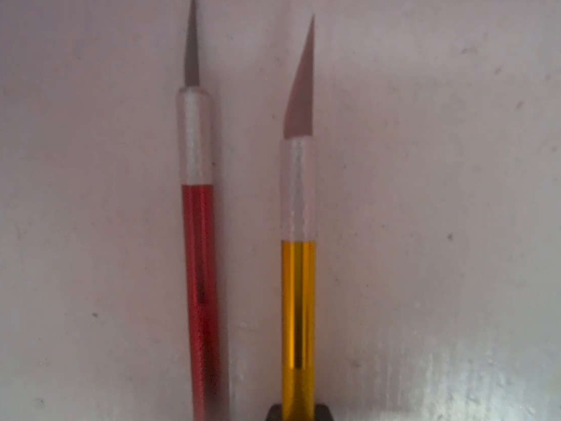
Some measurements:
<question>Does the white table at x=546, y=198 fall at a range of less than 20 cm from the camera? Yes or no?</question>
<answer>yes</answer>
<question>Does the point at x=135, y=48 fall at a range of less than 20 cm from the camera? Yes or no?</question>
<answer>yes</answer>
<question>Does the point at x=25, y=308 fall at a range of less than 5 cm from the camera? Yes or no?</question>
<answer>no</answer>
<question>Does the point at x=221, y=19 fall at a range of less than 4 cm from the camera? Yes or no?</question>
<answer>no</answer>
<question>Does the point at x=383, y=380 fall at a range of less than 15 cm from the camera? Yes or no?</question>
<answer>yes</answer>
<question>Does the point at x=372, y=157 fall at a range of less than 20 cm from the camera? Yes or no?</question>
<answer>yes</answer>
